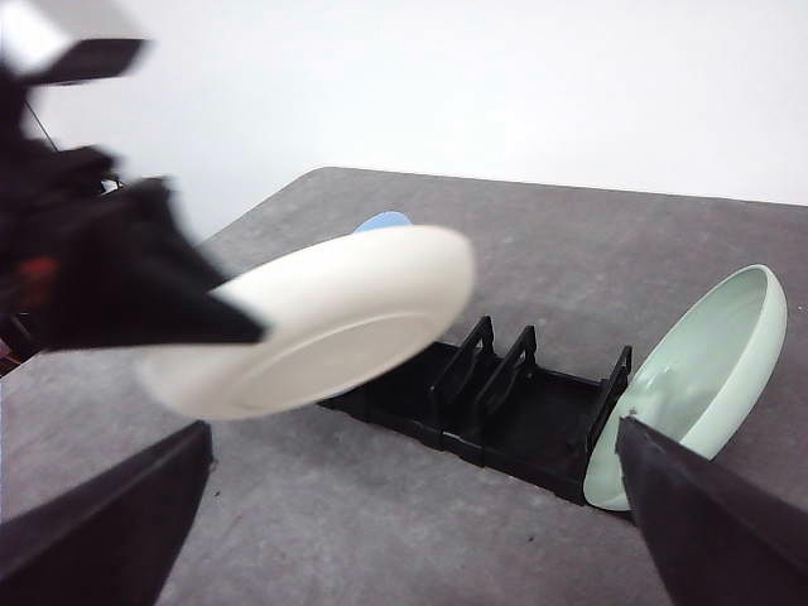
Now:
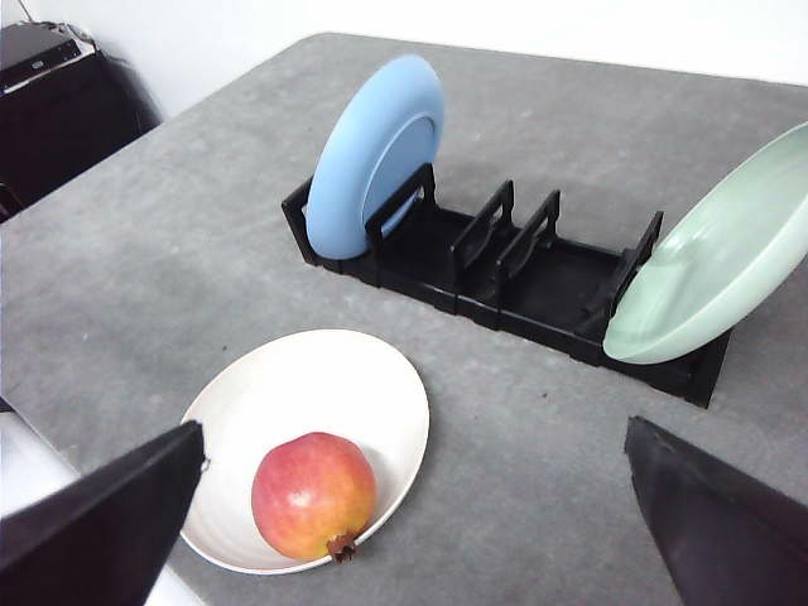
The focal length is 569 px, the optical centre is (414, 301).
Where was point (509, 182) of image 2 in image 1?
[486, 318]
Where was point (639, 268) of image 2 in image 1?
[617, 398]
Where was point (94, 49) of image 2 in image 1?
[116, 184]
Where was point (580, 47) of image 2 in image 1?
[556, 174]
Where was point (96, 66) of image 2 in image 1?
[119, 200]
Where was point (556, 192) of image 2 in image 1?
[530, 327]
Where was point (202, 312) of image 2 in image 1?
hidden
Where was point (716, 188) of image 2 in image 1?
[681, 321]
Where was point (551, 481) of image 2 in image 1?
out of view
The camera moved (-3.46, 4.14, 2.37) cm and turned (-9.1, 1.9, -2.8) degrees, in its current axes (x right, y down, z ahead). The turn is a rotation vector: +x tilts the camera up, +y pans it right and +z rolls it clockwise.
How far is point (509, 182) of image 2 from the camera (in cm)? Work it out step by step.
In image 1: (486, 318)
Lens distortion: small
Corrected for the turn = (486, 318) rotated by (9.1, -1.9, 2.8) degrees = (469, 230)
Disparity in y = 230 - 182 = 48 px
Pixels from centre = 230 - 301 = -71 px
Depth = (focal length × move down - pixels from centre × move ahead) / disparity = (569 × 4.14 - (-71) × 2.37) / 48 = (2355.66 - (-168.27)) / 48 = 2523.93 / 48 = 52.6 cm
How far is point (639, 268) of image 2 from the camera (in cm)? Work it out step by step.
In image 1: (617, 398)
Lens distortion: small
Corrected for the turn = (617, 398) rotated by (9.1, -1.9, 2.8) degrees = (590, 315)
Disparity in x = 590 - 639 = -49 px
Pixels from centre = 590 - 414 = 176 px
Depth = (focal length × move right - pixels from centre × move ahead) / disparity = (569 × (-3.46) - 176 × 2.37) / (-49) = (-1968.74 - 417.12) / (-49) = -2385.86 / (-49) = 48.7 cm
